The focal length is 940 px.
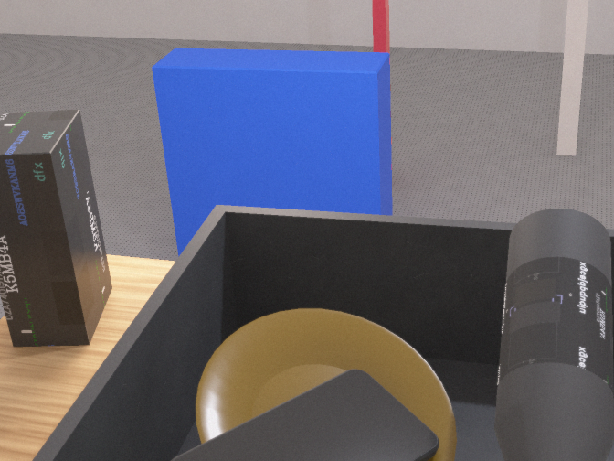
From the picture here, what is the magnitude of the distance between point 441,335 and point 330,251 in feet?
0.350

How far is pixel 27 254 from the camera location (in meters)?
0.736

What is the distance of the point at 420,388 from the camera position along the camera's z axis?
57.0cm

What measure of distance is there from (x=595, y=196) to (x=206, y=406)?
7.955 ft

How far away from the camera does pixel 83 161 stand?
77.8cm

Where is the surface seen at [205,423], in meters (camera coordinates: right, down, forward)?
(-0.057, 0.108, 0.525)

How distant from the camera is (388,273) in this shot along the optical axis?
70.3 centimetres

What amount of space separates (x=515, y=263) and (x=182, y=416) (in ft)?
0.840

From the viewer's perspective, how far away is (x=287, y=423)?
52.0cm

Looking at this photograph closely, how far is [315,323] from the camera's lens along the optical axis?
0.589m

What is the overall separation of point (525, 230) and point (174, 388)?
0.837 feet

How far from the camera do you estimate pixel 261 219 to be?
0.708 m

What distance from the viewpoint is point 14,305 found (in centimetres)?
75.9

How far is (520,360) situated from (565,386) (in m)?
0.030

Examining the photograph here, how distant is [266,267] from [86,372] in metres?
0.168

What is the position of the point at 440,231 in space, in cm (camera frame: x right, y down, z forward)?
(9.6, 0.1, 67.6)

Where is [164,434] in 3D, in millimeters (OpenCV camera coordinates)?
(-95, 136, 622)

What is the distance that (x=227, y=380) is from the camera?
55.2 cm
